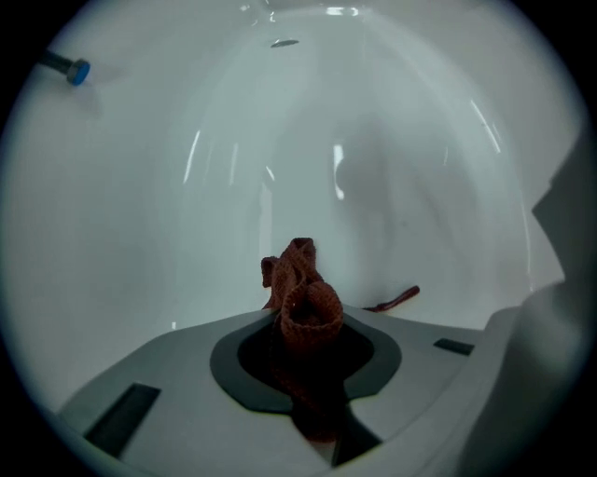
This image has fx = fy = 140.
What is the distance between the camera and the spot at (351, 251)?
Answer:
about 114 millimeters
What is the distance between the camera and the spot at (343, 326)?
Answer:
about 73 millimeters
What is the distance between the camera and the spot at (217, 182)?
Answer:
about 141 millimeters
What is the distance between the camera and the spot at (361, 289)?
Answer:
about 111 millimeters
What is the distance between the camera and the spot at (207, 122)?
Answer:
about 138 millimeters
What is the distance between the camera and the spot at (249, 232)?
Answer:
about 130 millimeters
